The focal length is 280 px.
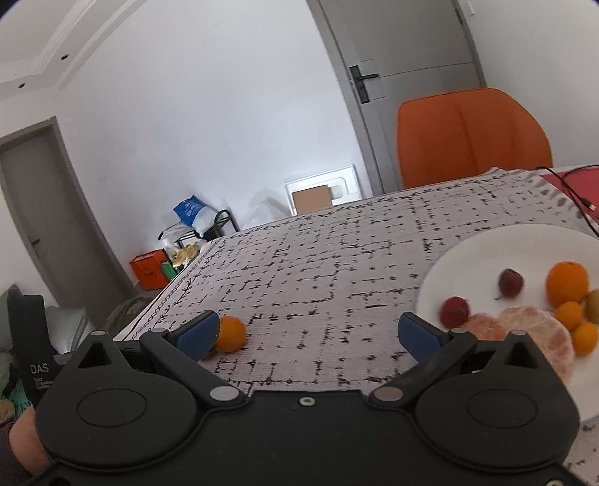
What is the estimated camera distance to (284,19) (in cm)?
125.8

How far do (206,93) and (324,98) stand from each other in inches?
31.55

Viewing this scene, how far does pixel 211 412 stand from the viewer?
49 millimetres

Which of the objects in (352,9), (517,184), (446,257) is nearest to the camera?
(446,257)

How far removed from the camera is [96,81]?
156.8 centimetres

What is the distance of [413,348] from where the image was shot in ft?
0.35

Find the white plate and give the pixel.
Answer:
(524, 243)

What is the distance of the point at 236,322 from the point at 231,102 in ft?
5.63

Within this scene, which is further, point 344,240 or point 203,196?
point 203,196

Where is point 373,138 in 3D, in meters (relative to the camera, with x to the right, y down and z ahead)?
(0.387, -0.645, 1.542)

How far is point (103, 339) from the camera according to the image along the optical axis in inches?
2.76

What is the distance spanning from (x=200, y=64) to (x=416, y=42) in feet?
4.47

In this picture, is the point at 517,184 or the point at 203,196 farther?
the point at 203,196

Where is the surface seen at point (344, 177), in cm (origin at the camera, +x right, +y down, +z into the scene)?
(22.5, -42.9, 168.4)

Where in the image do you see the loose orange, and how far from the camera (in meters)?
(231, 334), 0.258 meters

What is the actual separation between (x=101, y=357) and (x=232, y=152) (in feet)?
6.16

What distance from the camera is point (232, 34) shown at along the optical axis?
1346 mm

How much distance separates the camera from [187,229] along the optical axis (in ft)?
6.50

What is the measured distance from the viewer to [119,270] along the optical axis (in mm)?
2319
